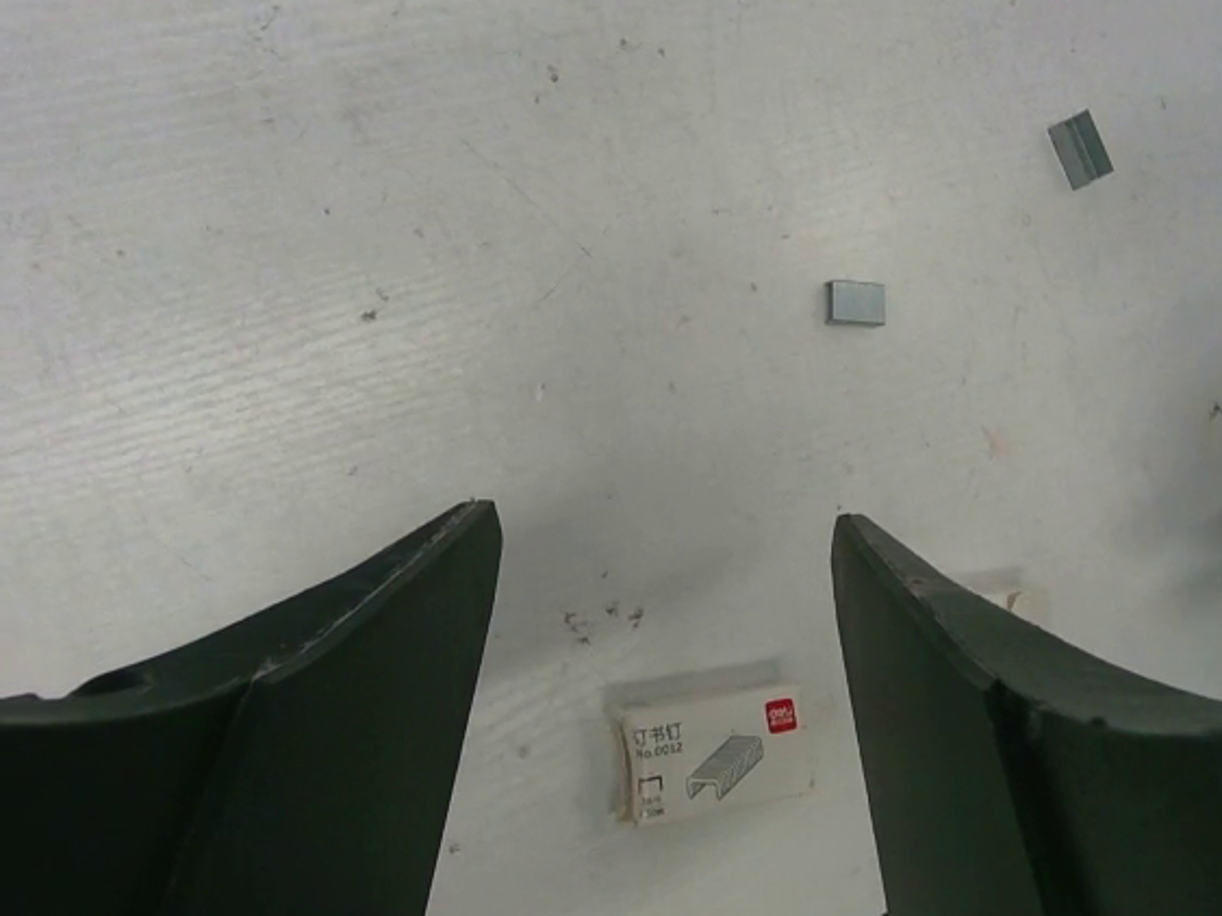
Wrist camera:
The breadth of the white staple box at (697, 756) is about 2.9 cm.
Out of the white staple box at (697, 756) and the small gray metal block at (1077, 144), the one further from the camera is the small gray metal block.
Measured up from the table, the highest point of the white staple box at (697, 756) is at 1.8 cm.
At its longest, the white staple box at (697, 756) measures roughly 5.1 cm.
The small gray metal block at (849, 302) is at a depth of 26.0 cm.
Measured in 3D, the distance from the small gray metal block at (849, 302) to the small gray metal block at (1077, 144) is 11.2 cm.
